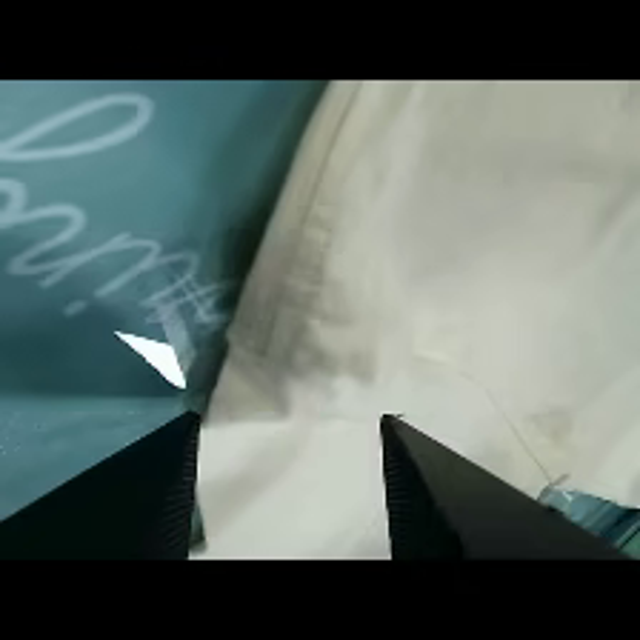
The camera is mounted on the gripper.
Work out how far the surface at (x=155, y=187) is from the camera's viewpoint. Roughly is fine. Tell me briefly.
Approximately 5 inches.
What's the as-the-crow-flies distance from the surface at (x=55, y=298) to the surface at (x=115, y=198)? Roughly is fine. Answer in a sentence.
My estimate is 1 inch.
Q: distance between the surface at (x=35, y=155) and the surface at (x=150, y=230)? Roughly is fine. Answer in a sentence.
My estimate is 1 inch.
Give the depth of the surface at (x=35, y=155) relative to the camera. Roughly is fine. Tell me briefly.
Close to 4 inches.
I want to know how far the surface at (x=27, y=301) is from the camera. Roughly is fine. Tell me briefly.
Around 5 inches.
